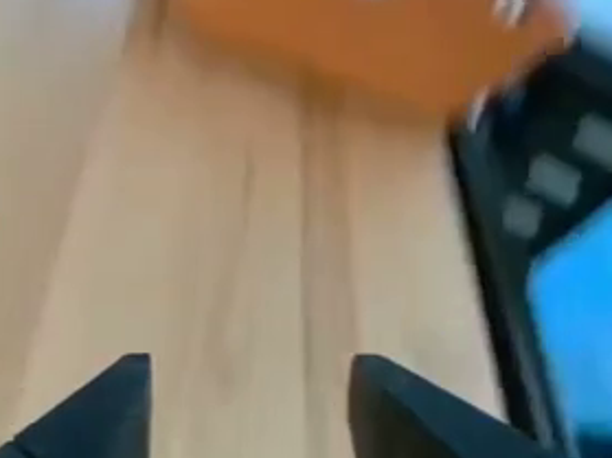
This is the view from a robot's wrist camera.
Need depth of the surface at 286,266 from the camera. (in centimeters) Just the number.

29.1

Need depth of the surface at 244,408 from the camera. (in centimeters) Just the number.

23.3

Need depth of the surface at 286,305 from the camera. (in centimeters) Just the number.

27.6

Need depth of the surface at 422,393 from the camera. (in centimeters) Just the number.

9.2

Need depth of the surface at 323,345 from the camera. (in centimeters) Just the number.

27.4

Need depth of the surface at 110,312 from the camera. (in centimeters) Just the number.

22.7

